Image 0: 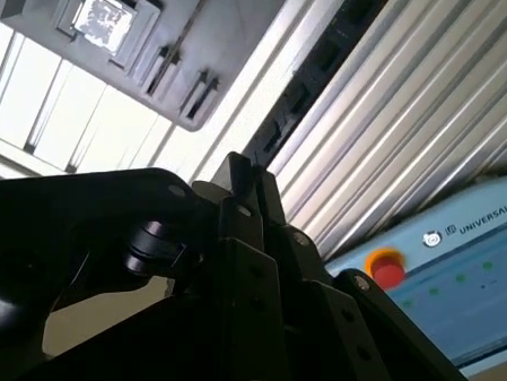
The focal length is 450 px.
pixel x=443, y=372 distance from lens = 0.091 m
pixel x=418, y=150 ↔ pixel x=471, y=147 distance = 0.048 m
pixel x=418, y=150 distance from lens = 0.405 m
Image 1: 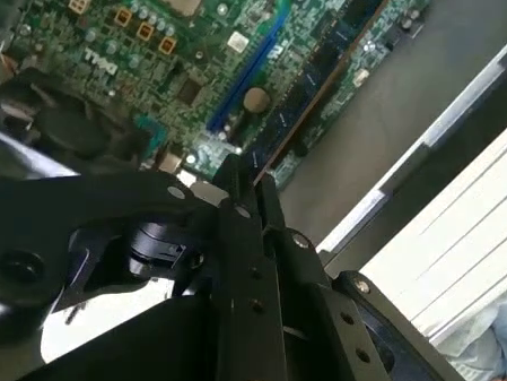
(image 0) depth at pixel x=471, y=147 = 0.407 m
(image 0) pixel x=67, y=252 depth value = 0.076 m
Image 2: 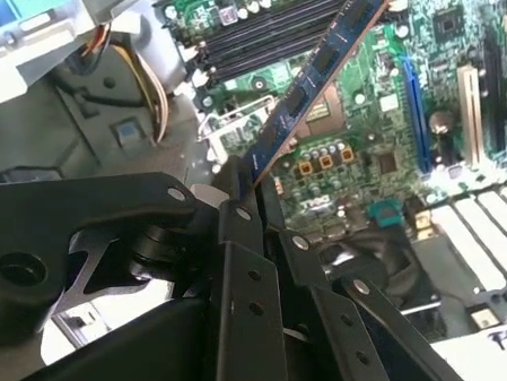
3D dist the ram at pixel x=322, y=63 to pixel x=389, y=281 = 0.222 m
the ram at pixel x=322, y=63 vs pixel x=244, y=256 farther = the ram at pixel x=322, y=63
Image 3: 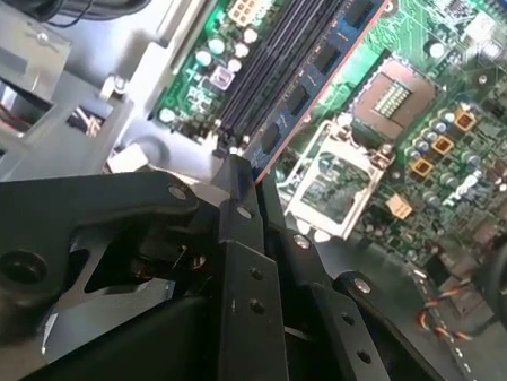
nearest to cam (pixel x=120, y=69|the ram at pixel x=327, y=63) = the ram at pixel x=327, y=63
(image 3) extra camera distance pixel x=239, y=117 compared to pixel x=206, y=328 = 0.190 m
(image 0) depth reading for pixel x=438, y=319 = 0.466 m
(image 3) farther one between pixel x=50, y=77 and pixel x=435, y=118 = pixel x=435, y=118
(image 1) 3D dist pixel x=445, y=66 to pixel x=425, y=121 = 0.041 m
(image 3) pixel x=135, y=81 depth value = 0.265 m
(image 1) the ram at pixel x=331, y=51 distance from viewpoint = 0.141 m
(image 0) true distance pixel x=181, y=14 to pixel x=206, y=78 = 0.051 m
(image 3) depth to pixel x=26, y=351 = 0.065 m
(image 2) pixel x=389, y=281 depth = 0.323 m
